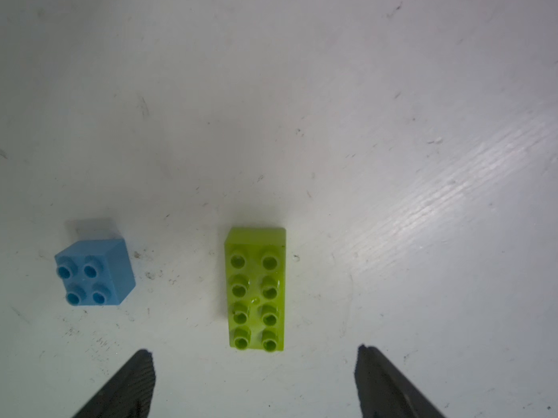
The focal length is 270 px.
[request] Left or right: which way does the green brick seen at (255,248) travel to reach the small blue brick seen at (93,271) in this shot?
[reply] left
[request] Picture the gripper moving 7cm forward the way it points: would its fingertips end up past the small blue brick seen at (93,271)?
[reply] yes
